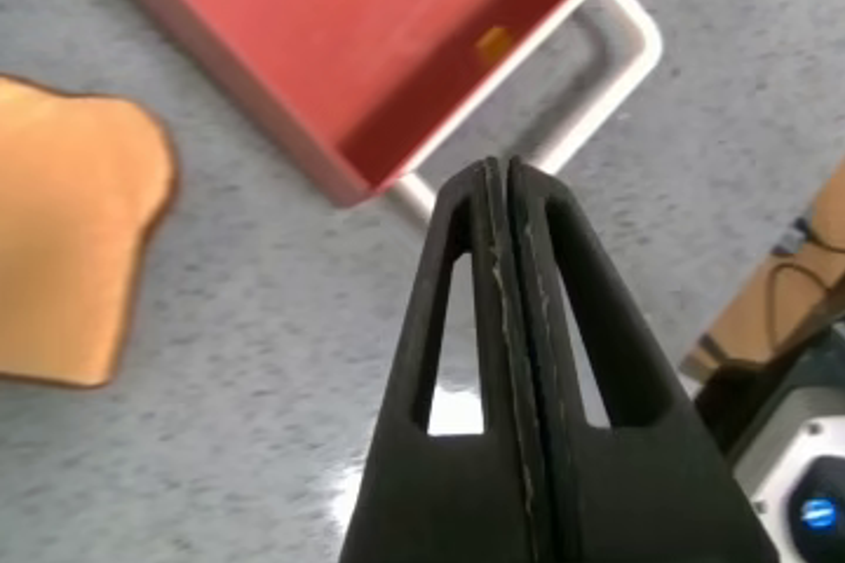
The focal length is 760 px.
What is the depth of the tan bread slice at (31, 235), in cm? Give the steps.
Physical span ≈ 11.0 cm
Edges: (12, 375), (52, 90)
Apparent span = √((52 − 12)² + (375 − 90)²) = 288 px
Distance = focal length × physical span / apparent span = 760 × 11.0 / 288 = 29.0 cm
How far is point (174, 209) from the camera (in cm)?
32.6
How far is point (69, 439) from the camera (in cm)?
30.3
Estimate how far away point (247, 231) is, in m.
0.334
